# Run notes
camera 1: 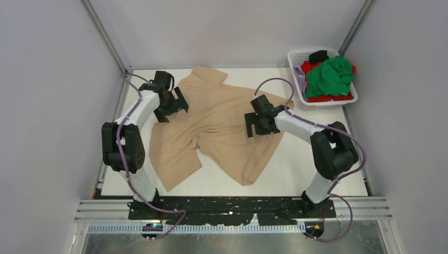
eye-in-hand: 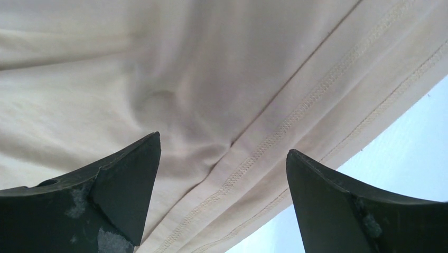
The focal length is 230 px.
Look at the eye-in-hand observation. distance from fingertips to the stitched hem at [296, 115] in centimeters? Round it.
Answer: 6
